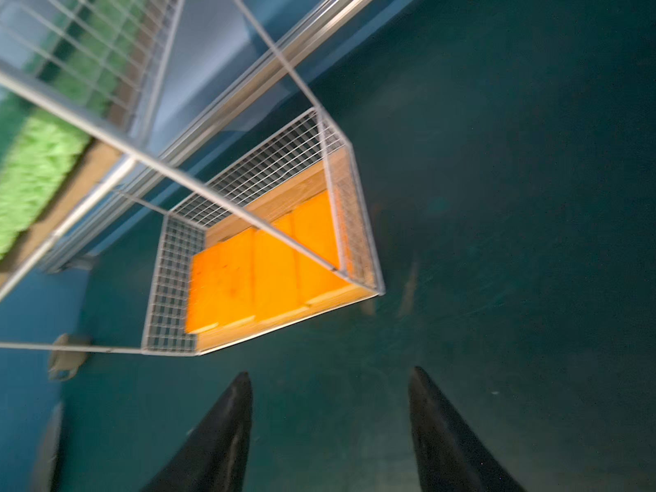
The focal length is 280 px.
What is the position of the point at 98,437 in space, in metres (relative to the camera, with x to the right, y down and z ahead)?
(-0.425, 0.330, 0.518)

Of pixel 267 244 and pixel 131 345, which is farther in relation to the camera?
pixel 131 345

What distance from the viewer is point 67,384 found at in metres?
0.668

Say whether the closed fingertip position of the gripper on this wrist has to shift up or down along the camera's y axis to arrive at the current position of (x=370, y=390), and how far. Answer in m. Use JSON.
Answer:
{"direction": "down", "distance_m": 0.084}

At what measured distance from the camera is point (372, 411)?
0.877ft

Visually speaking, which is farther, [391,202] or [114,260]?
[114,260]

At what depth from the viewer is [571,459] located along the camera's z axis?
7.55 inches

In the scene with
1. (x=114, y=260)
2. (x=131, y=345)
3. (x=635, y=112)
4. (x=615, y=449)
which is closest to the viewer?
(x=615, y=449)

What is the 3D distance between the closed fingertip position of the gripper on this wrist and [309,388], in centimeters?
23.6

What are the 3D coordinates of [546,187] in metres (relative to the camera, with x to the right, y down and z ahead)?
(0.189, -0.047, 0.240)

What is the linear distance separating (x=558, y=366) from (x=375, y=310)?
147mm

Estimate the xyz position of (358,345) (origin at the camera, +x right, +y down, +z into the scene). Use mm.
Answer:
(32, 95, 293)

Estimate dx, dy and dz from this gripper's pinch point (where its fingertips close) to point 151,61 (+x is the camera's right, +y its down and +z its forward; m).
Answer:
(-0.087, -0.132, 0.034)

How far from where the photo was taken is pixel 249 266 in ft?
1.260

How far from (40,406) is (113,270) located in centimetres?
31.0

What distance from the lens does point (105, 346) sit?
613 mm

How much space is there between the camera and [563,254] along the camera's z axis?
0.222 metres

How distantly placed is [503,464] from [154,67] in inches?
12.67

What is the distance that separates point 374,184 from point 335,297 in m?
0.137

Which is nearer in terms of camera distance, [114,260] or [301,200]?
[301,200]

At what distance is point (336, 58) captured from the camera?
0.443 m

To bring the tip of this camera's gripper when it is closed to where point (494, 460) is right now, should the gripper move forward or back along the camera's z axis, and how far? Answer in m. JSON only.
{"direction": "back", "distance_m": 0.033}

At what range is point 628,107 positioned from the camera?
0.734ft

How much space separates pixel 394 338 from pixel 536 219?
15.9cm

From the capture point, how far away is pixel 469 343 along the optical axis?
0.240 m

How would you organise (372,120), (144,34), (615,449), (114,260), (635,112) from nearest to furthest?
1. (144,34)
2. (615,449)
3. (635,112)
4. (372,120)
5. (114,260)

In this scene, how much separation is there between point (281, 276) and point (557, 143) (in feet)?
0.998
